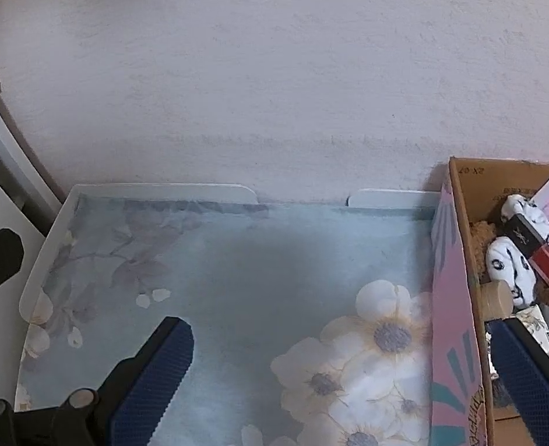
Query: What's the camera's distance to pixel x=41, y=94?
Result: Depth: 0.323 meters.
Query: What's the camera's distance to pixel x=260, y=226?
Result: Depth: 0.422 meters.
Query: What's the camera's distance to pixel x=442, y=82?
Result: Depth: 0.241 meters.
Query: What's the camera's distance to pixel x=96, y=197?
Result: Depth: 0.478 meters.
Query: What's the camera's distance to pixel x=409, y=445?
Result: Depth: 0.259 meters.
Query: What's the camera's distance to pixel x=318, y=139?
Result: Depth: 0.317 meters.
